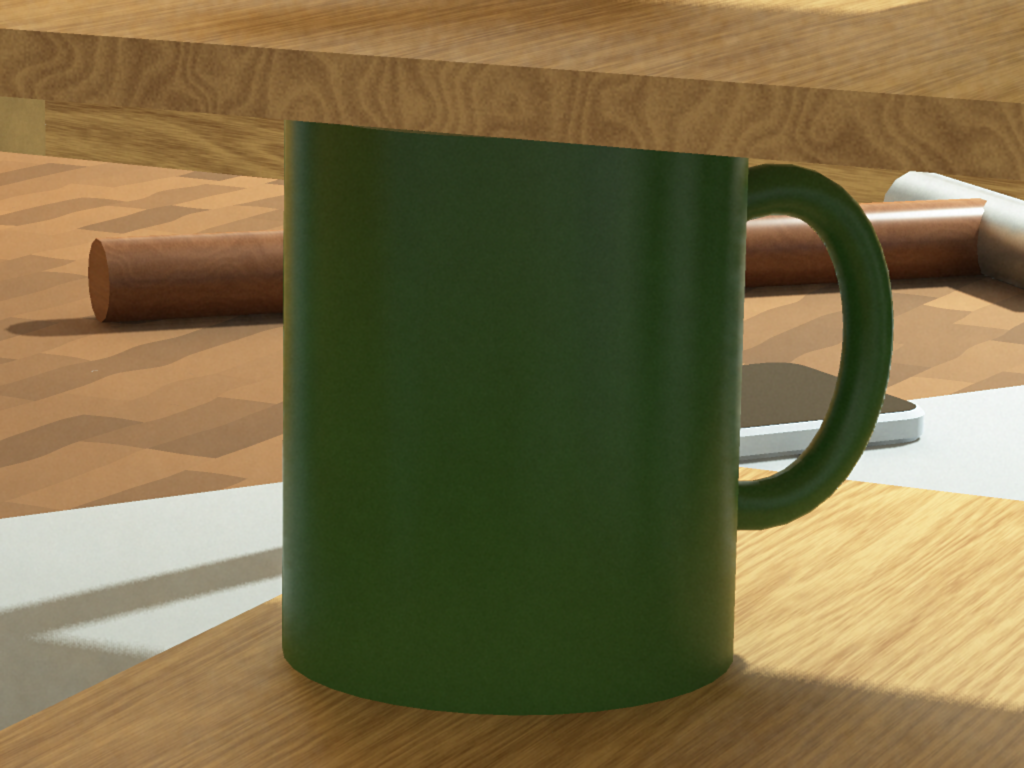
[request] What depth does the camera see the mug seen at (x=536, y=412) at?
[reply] Approximately 63.9 cm.
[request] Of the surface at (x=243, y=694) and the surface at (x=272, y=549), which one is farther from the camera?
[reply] The surface at (x=272, y=549).
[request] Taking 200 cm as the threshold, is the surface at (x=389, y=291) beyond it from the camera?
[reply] No.
